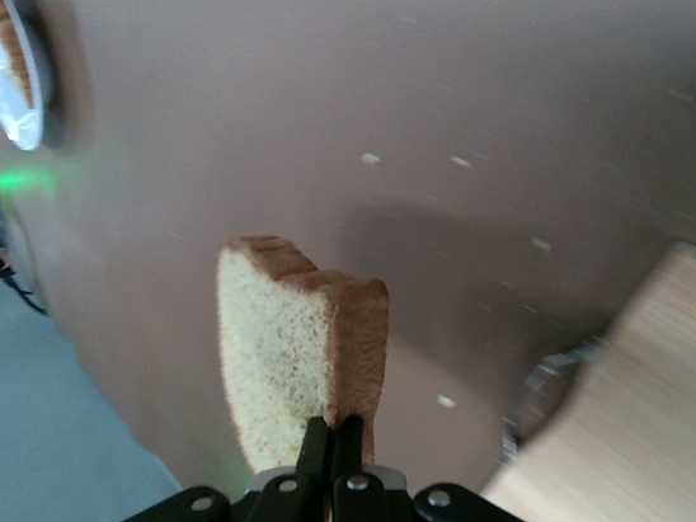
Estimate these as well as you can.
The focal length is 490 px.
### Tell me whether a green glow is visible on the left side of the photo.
Yes, there is one.

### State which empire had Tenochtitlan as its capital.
Tenochtitlan was the capital of the Aztec Empire.

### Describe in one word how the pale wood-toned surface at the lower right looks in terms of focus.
Blurry

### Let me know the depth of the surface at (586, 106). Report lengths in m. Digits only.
0.223

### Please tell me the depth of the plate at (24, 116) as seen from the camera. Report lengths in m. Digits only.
0.660

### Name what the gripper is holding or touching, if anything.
A slice of bread.

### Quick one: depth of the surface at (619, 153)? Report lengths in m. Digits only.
0.220

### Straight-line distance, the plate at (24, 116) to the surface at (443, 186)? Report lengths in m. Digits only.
0.624

